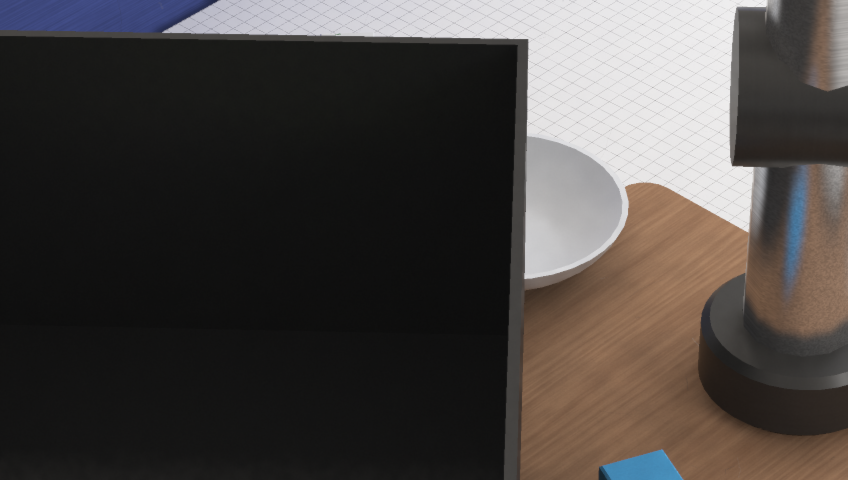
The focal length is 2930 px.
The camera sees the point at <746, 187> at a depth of 4.9ft.
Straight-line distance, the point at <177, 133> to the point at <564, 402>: 0.7ft.
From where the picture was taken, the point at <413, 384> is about 4.5ft away.
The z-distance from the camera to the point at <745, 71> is 4.1ft.
